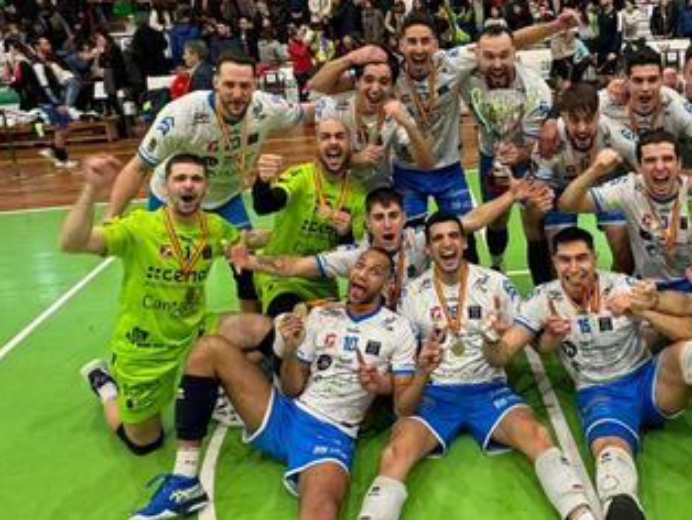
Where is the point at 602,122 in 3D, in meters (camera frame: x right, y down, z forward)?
(1.99, -1.06, 5.39)

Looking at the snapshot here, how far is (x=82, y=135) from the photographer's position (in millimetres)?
16595

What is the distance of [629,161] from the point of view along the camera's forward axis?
524 cm

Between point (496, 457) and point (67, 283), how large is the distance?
5.63 metres

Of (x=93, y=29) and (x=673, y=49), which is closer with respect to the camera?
(x=673, y=49)

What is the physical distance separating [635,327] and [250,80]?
3.31 m

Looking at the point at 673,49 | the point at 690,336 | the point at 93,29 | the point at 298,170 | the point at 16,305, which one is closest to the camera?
the point at 690,336

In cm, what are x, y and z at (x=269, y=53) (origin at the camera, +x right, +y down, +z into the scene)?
(-167, -491, 1766)

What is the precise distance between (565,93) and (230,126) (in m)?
2.59

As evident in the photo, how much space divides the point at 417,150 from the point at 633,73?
5.96 feet

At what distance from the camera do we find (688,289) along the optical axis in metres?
4.70

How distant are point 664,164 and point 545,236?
1670 millimetres

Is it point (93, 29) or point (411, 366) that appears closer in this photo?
point (411, 366)

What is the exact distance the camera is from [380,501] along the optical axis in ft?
13.5

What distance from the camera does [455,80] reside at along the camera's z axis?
602 cm

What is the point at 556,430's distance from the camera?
15.8 feet

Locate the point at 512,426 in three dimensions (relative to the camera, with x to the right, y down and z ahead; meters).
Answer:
(1.02, 0.98, 4.43)

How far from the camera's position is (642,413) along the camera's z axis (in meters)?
4.44

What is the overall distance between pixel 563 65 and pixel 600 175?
38.4 feet

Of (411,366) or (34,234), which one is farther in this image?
(34,234)

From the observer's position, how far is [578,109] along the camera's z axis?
507 centimetres

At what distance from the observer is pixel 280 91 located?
658 inches

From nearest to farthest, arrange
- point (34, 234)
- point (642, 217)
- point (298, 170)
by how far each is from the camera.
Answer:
point (642, 217) → point (298, 170) → point (34, 234)
